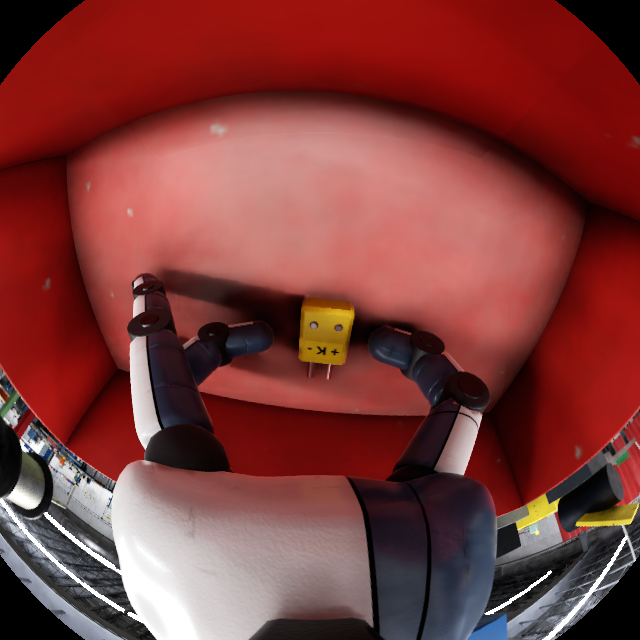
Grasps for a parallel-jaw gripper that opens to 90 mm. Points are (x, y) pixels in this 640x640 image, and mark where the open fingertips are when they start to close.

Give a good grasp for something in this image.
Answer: [[322, 377], [329, 258]]

